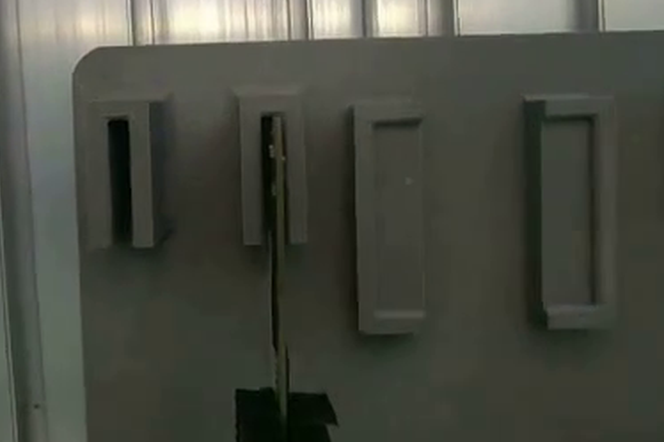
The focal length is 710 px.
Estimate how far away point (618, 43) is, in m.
0.184
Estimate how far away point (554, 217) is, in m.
0.178
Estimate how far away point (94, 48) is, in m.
0.194
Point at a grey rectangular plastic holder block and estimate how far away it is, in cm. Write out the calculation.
Pixel: (572, 148)
Endpoints: (569, 96), (574, 328)
Span in the image = √((574 − 569)² + (328 − 96)²) = 232 px
Actual span ≈ 5.8 cm
Distance = focal length × actual span / span in the image = 710 × 5.8 / 232 = 17.8 cm
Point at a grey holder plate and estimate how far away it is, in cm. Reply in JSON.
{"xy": [517, 304], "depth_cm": 18.7}
